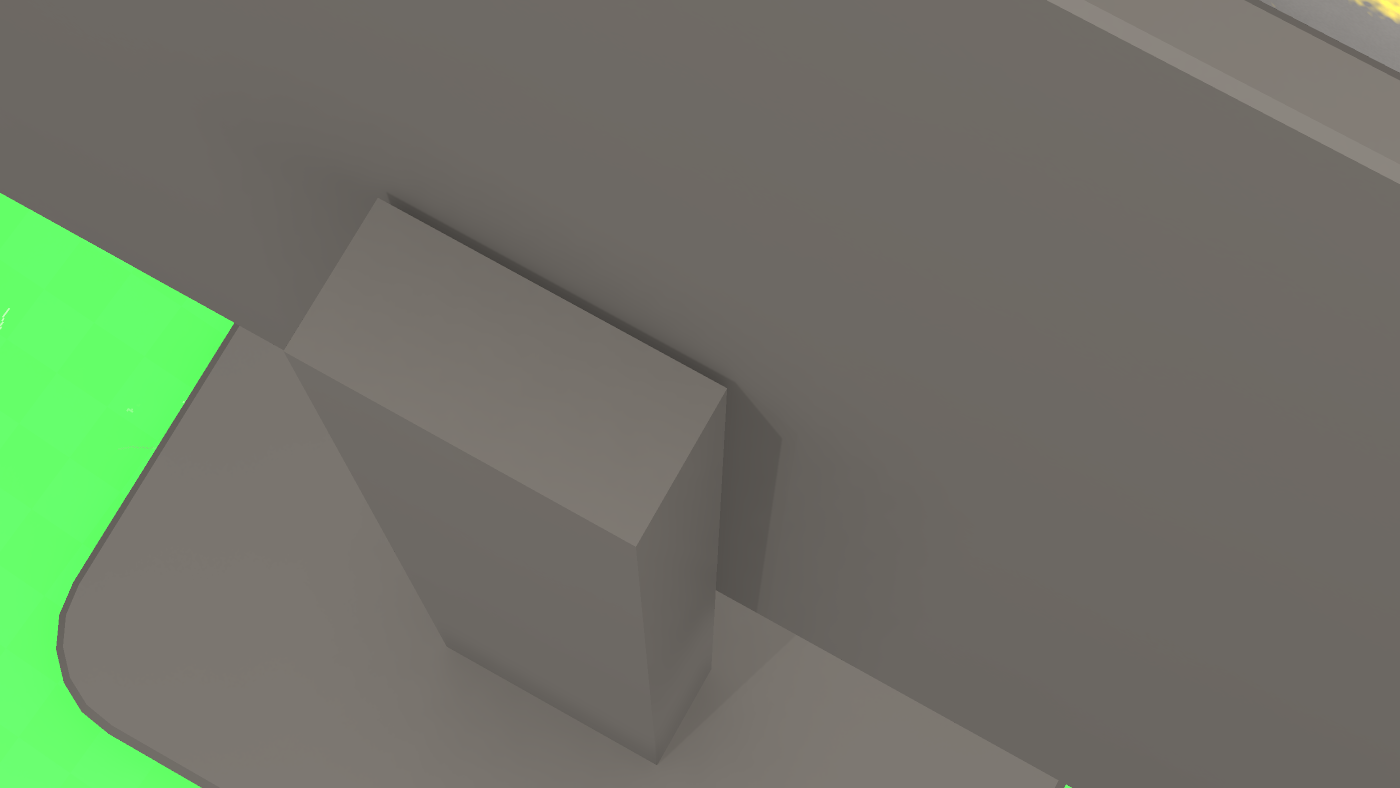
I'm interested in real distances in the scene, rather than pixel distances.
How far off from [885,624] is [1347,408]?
231mm

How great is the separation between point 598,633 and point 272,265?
0.084 m

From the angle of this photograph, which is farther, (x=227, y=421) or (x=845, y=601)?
(x=227, y=421)

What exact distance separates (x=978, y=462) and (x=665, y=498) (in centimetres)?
4.8

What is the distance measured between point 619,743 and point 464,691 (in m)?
0.037

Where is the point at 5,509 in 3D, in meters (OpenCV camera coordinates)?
(-0.162, 0.027, 0.667)

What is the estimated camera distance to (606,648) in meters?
0.498

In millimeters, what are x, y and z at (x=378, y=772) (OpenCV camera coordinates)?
(-72, 85, 644)

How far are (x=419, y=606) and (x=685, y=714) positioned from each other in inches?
2.58

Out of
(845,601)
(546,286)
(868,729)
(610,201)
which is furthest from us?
(868,729)

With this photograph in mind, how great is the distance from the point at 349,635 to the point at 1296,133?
1.501 ft

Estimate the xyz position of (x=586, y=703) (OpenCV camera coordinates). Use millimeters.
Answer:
(-24, 65, 602)

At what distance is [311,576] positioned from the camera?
65.4cm

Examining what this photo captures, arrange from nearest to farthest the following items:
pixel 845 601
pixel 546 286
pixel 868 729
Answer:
pixel 546 286, pixel 845 601, pixel 868 729

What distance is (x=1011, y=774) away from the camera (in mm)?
644

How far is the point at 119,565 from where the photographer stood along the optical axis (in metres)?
0.654

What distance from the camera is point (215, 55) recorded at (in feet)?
1.229

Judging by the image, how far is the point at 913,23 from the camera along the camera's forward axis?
0.237 meters

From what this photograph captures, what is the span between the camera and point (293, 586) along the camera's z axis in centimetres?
65.3

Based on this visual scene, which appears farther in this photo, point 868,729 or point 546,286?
point 868,729

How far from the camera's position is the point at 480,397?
0.386m

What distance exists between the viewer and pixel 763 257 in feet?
1.067

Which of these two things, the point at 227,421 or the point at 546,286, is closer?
the point at 546,286
